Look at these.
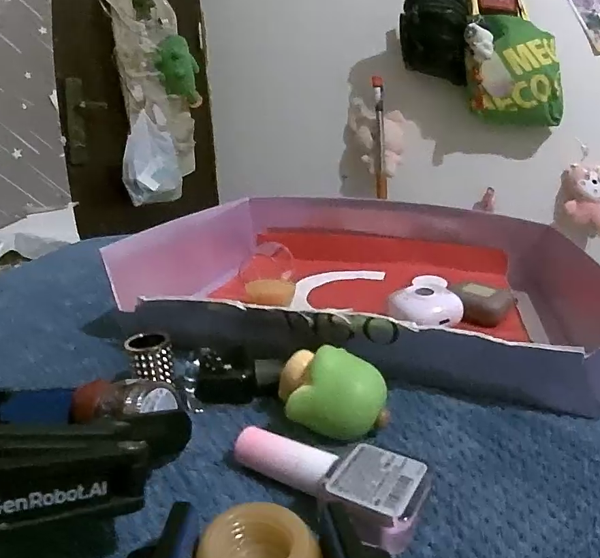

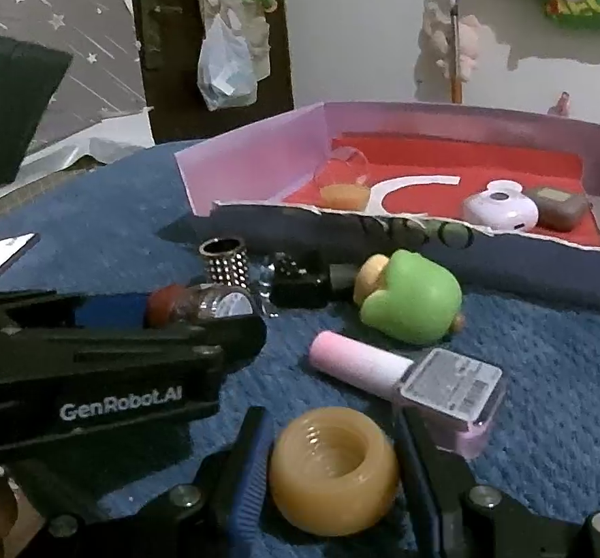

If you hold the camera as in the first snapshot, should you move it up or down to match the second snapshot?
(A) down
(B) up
A
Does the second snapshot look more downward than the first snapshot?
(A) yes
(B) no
A
